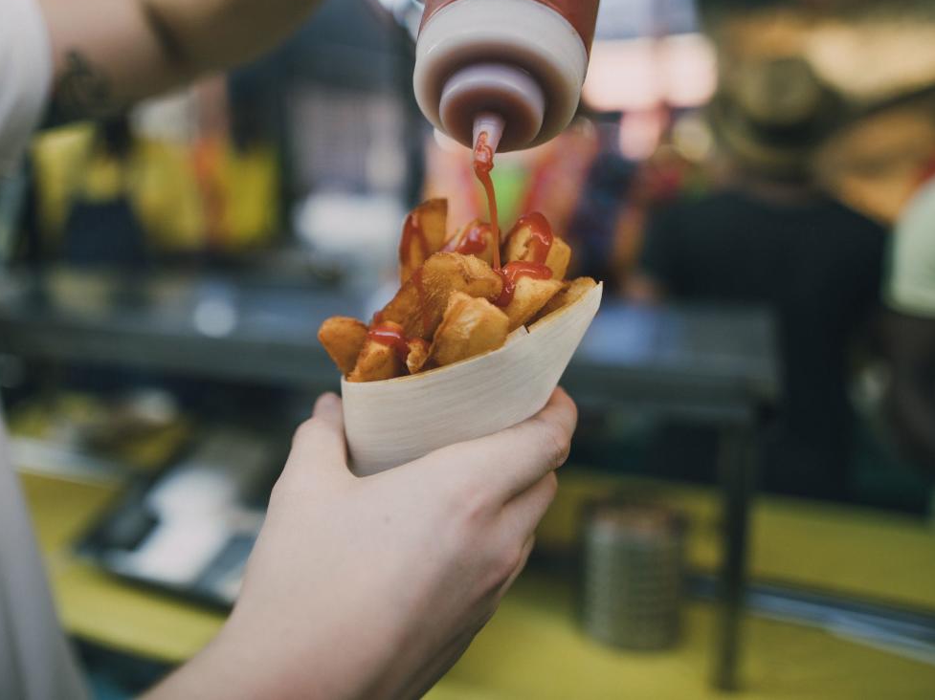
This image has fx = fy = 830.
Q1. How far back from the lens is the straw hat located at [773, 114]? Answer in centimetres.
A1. ~185.7 cm.

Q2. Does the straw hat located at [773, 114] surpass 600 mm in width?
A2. No.

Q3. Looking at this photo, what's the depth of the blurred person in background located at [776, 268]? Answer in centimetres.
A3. ~192.6 cm.

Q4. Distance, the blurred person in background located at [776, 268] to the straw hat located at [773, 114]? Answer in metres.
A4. ~0.350 m.

